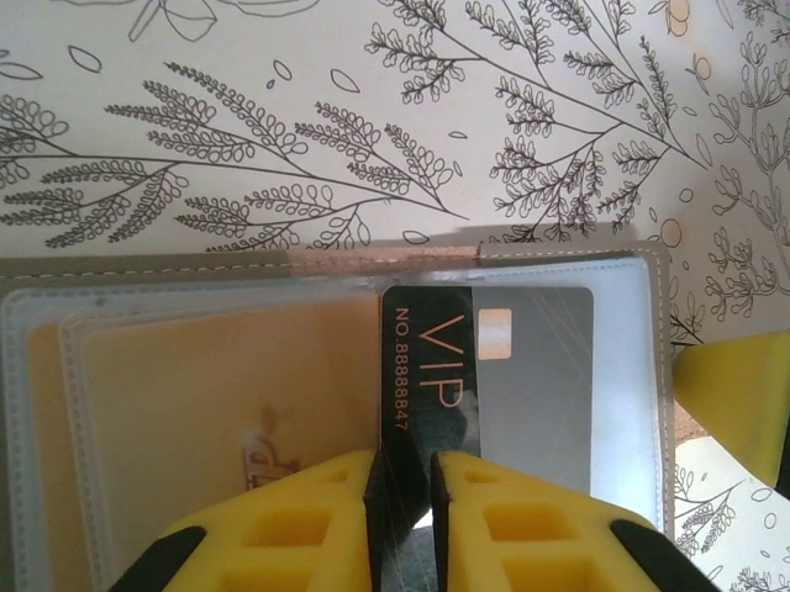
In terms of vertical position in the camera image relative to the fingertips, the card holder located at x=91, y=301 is further up.
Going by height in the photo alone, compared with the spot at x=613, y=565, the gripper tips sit higher.
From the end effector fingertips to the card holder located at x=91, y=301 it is 65 mm.
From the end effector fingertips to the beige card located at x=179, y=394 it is 45 mm.
